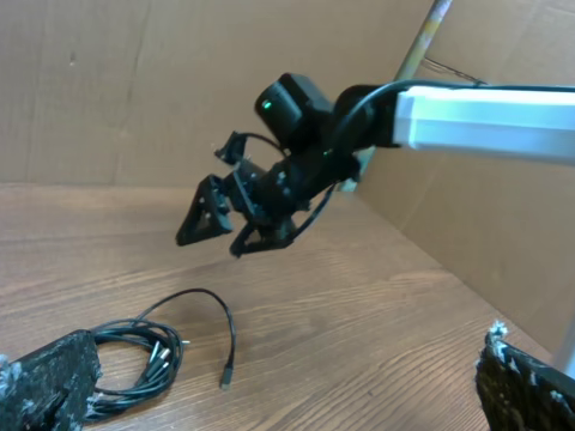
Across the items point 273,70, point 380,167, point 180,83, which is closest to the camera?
point 180,83

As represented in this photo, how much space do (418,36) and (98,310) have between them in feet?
3.270

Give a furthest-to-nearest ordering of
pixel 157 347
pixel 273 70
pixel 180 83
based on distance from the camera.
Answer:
pixel 273 70 → pixel 180 83 → pixel 157 347

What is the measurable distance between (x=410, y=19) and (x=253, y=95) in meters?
0.468

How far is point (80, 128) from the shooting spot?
0.688 meters

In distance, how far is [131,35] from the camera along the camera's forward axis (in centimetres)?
65.0

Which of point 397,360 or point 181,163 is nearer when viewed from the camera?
point 397,360

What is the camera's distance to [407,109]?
1.159 ft

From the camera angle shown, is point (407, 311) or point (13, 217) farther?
point (407, 311)

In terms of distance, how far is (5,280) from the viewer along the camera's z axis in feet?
1.627

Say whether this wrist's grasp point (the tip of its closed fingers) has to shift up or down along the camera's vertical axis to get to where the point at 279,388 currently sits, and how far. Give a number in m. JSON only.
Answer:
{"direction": "down", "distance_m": 0.193}

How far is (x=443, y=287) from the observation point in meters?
0.931

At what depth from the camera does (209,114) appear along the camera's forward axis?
0.817 metres

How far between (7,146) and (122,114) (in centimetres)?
18.9

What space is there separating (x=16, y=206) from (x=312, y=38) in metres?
0.654

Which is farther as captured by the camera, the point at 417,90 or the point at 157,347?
the point at 157,347

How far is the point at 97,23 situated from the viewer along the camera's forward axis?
61.3 cm

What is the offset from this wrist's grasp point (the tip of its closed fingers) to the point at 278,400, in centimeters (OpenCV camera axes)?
(-1.2, 20.1, 39.7)

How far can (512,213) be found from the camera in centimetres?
90.5

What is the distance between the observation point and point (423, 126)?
0.352m

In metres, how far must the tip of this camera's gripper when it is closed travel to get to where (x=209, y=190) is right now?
0.342

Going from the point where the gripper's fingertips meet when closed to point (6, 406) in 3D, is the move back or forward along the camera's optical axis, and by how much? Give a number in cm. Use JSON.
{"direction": "back", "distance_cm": 2.8}

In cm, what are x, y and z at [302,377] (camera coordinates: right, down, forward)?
(2.1, 22.6, 53.9)

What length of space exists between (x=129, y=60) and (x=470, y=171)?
811 mm

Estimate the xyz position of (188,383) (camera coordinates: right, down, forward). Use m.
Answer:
(-0.119, 0.202, 0.466)

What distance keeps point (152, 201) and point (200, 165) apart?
0.148 m

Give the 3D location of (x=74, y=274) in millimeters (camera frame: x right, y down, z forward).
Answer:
(-298, 83, 545)
